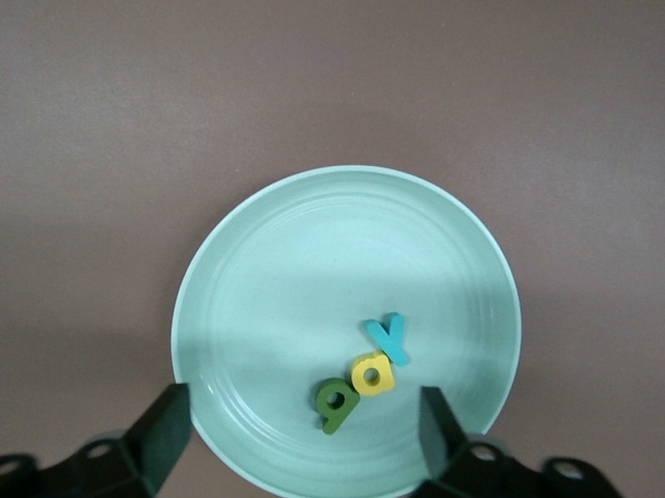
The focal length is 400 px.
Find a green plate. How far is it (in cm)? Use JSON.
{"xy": [313, 260], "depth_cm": 24.0}
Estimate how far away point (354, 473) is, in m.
0.249
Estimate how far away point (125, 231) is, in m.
0.236
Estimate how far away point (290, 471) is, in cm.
24.3
